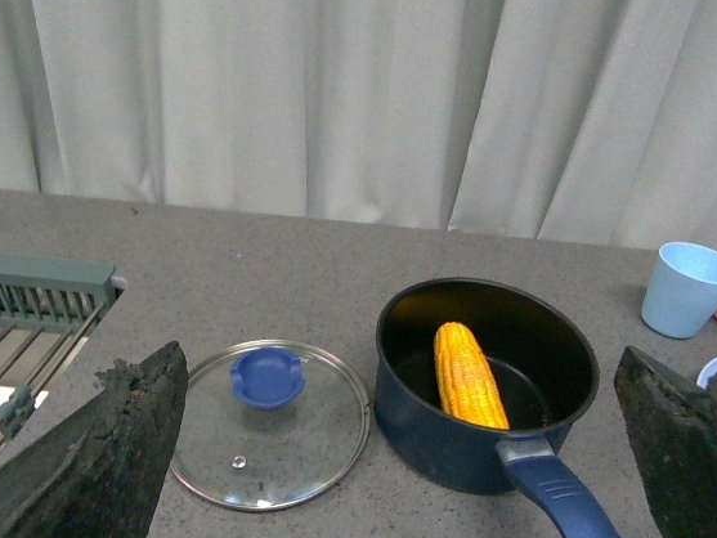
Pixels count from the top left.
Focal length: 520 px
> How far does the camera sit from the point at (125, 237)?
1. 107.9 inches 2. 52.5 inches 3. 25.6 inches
3.
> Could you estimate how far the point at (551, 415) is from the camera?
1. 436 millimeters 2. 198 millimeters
1.
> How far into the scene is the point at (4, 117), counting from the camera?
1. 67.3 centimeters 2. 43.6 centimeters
1.
